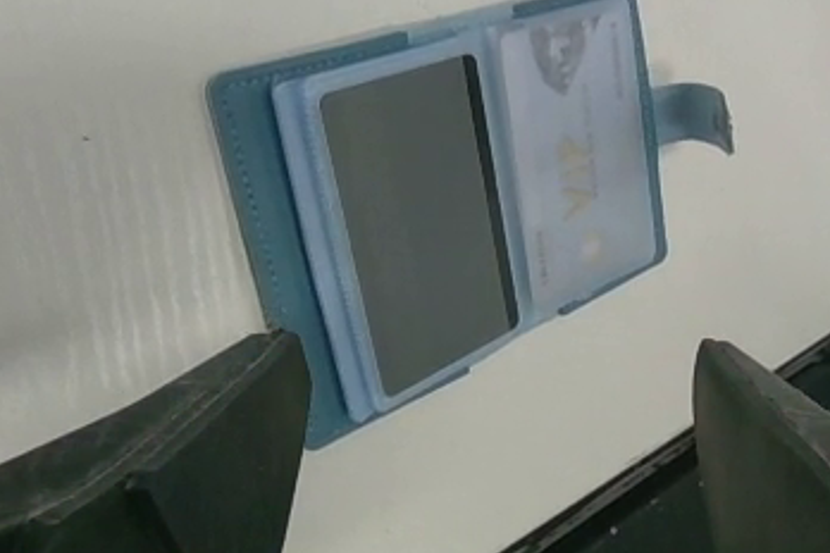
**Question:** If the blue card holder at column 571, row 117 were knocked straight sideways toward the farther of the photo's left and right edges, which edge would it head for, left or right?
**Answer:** left

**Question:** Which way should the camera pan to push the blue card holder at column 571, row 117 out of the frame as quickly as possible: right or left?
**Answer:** left

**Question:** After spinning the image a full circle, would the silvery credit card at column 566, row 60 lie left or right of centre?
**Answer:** right

